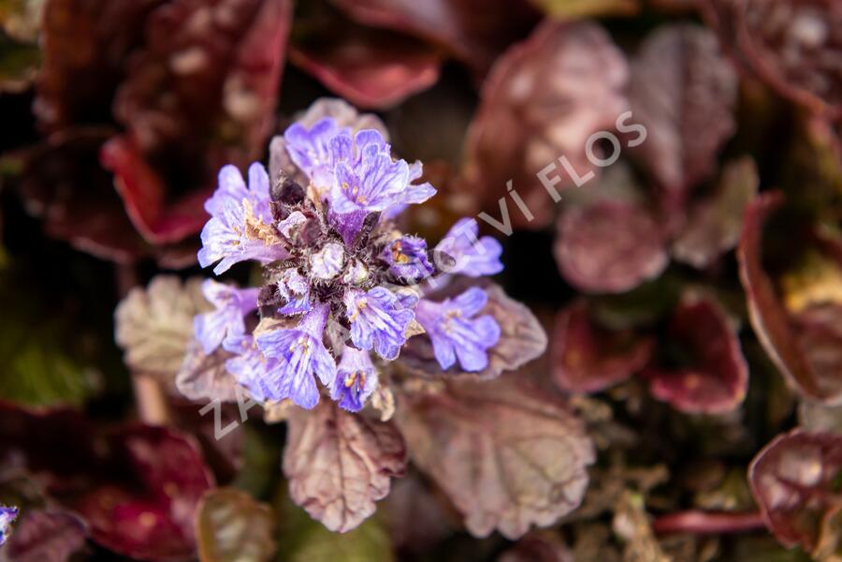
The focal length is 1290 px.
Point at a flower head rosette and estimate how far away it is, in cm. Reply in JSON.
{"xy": [341, 274], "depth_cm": 16.0}
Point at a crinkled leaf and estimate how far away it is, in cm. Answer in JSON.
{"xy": [542, 115], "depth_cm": 21.3}
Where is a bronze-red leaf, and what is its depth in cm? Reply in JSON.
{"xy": [594, 352], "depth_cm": 20.6}
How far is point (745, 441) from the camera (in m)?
0.20
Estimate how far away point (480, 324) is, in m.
0.17
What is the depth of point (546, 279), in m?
0.23
